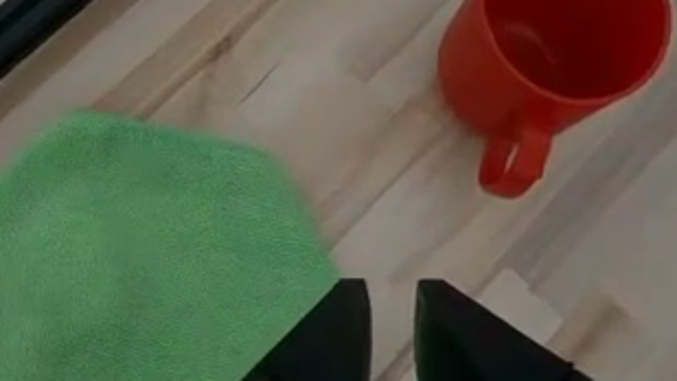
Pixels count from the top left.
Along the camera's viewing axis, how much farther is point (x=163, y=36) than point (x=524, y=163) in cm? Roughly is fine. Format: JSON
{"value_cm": 6}
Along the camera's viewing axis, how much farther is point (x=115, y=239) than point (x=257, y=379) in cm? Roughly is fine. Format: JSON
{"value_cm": 26}
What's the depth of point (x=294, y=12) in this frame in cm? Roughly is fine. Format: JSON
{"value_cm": 38}
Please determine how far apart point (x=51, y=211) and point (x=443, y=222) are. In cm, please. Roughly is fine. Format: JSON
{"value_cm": 19}
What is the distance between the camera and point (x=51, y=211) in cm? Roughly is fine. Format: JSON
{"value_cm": 33}
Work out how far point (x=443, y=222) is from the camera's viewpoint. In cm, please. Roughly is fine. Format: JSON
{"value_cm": 37}
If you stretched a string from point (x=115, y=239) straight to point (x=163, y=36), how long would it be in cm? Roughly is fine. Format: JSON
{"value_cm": 11}
